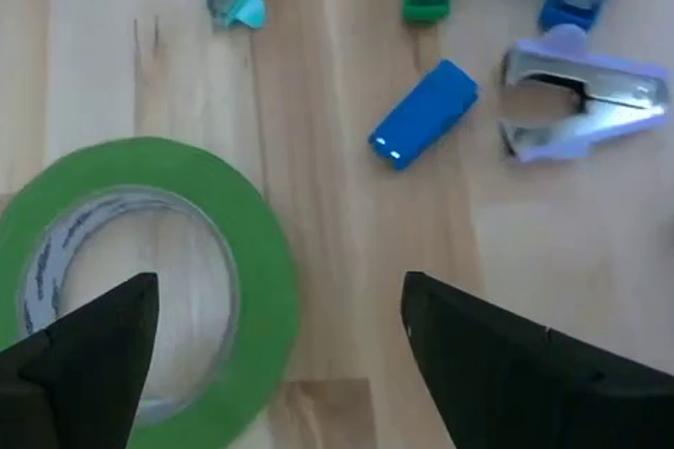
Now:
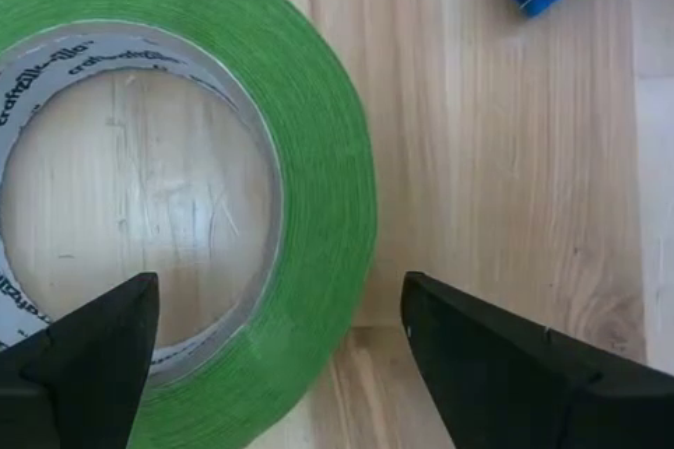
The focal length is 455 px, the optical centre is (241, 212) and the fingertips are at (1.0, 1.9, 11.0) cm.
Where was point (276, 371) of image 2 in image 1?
[238, 402]
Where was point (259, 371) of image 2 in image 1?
[227, 403]
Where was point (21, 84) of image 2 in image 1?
[79, 222]
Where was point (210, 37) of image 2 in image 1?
[193, 193]
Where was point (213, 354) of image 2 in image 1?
[195, 394]
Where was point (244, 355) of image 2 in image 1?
[216, 393]
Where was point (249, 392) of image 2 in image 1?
[220, 418]
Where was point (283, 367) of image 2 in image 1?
[243, 399]
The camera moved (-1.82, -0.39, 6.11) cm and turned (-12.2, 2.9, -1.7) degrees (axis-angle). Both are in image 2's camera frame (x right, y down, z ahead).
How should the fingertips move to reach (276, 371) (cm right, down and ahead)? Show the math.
Match in image 1: (238, 402)
Lens distortion: small
With the camera's turn undone = (238, 402) rotated by (12.2, -2.9, 1.7) degrees = (212, 296)
Parallax in y = 296 - 371 = -75 px
Pixels from centre = 296 - 212 = 84 px
Depth = (focal length * move down - pixels from centre * move ahead) / parallax = (455 * (-0.39) - 84 * 6.11) / (-75) = (-177.45 - 513.24) / (-75) = -690.69 / (-75) = 9.2 cm
Right of the camera = (x - centre x) * depth / focal length = (276 - 241) * 9.2 / 455 = 0.7 cm
Down from the camera = (y - centre y) * depth / focal length = (371 - 212) * 9.2 / 455 = 3.2 cm
Offset = (right, down, depth) - fingertips = (0.7, 3.2, 9.2) - (1.0, 1.9, 11.0) = (-0.3, 1.3, -1.8) cm
Is that point where the fingertips would close? yes
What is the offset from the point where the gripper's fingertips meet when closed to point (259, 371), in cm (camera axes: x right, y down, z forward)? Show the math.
Match in image 1: (227, 403)
Lens distortion: small
With the camera's turn undone = (227, 403) rotated by (12.2, -2.9, 1.7) degrees = (201, 297)
Parallax in y = 297 - 371 = -74 px
Pixels from centre = 297 - 212 = 85 px
Depth = (focal length * move down - pixels from centre * move ahead) / parallax = (455 * (-0.39) - 85 * 6.11) / (-74) = (-177.45 - 519.35) / (-74) = -696.8 / (-74) = 9.4 cm
Right of the camera = (x - centre x) * depth / focal length = (259 - 241) * 9.4 / 455 = 0.4 cm
Down from the camera = (y - centre y) * depth / focal length = (371 - 212) * 9.4 / 455 = 3.3 cm
Offset = (right, down, depth) - fingertips = (0.4, 3.3, 9.4) - (1.0, 1.9, 11.0) = (-0.6, 1.4, -1.6) cm
Is that point where the fingertips would close? yes
